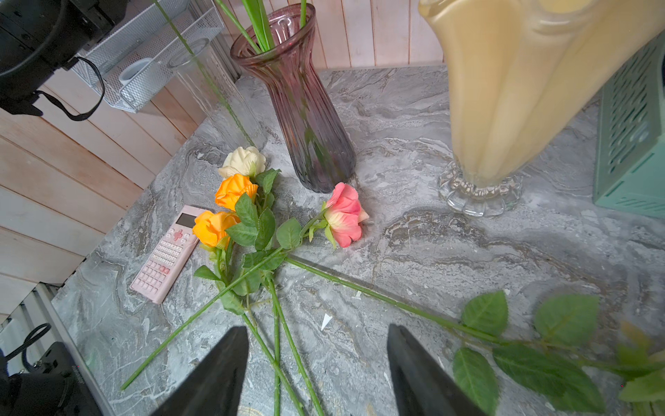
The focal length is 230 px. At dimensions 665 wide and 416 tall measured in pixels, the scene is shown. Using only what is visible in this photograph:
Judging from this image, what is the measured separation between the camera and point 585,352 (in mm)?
208

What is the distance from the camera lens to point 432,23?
0.157 metres

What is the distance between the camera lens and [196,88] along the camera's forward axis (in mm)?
397

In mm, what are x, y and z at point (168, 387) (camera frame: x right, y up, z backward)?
(-200, -226, -309)

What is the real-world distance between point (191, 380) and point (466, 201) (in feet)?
1.055

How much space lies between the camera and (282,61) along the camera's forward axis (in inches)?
9.18

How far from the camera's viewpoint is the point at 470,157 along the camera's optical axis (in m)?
0.240

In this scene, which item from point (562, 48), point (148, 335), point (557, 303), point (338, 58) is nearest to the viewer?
point (562, 48)

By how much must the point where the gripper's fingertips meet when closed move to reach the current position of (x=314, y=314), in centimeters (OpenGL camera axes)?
(-0.7, -8.0, -20.1)

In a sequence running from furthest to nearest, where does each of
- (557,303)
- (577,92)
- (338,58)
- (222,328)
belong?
(338,58), (222,328), (557,303), (577,92)

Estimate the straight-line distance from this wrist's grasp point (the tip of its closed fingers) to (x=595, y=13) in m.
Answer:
0.183

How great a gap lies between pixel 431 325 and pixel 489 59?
233 millimetres

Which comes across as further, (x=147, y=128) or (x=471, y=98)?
(x=147, y=128)

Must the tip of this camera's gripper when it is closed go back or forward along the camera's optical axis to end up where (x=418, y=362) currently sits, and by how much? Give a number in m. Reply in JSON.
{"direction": "back", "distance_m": 0.024}

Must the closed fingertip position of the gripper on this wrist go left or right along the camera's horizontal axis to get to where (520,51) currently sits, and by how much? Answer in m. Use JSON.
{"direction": "right", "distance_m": 0.121}

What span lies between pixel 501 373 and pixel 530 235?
14.1 cm

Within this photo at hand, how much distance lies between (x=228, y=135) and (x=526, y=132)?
0.457 meters

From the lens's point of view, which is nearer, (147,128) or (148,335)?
(148,335)

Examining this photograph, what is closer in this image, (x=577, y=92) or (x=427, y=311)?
(x=577, y=92)

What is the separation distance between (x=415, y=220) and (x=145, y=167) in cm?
73.0

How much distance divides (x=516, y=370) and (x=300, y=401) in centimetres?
21.2

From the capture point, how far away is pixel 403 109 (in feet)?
1.419

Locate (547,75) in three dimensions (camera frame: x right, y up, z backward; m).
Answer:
(0.138, 0.073, -0.141)

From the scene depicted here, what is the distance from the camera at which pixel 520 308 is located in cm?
23.6

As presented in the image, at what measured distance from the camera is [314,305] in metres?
0.302

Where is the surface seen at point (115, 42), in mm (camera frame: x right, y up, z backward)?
(-426, 317, -486)

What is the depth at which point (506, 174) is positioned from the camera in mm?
240
